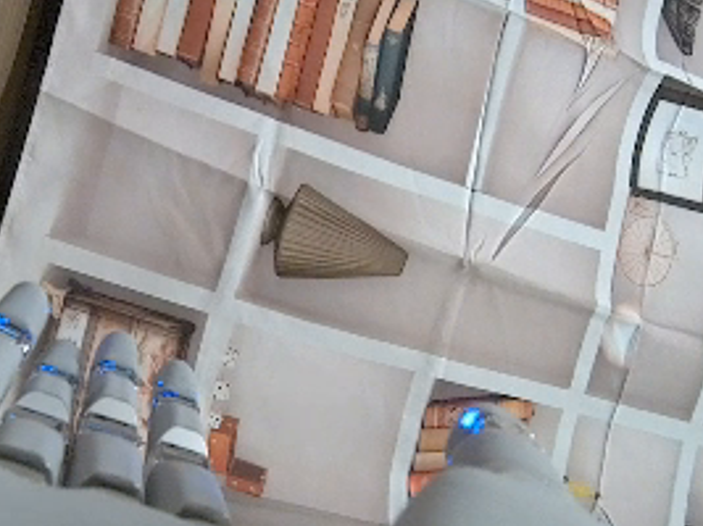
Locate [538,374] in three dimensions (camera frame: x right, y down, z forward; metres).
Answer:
(0.170, 0.102, 0.600)

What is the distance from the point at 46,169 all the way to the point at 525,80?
17.48 inches

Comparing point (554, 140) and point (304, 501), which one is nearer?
point (304, 501)

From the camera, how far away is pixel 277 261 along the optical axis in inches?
20.05

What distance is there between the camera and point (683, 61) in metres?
0.703

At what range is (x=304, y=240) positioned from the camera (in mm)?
517

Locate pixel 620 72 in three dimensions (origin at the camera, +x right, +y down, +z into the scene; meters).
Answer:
(0.245, -0.162, 0.663)

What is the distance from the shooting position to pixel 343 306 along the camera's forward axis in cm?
53.3

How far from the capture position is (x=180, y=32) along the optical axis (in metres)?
0.494

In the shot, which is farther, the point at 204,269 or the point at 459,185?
the point at 459,185

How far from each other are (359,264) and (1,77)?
0.324 meters

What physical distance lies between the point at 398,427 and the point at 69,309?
30.7 cm

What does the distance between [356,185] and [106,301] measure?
0.238 m

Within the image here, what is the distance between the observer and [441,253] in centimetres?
56.7

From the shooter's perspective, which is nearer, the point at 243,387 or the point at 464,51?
the point at 243,387

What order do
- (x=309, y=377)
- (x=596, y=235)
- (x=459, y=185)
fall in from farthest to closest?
(x=596, y=235)
(x=459, y=185)
(x=309, y=377)

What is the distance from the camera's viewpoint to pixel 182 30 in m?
0.496

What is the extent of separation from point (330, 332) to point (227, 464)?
141mm

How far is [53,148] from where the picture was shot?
43.6 centimetres

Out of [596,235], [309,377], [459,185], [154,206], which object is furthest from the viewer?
[596,235]

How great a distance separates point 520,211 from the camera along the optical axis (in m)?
0.607

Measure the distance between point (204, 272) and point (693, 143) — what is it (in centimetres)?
51.3

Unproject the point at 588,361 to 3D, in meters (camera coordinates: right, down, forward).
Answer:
(0.218, 0.093, 0.619)
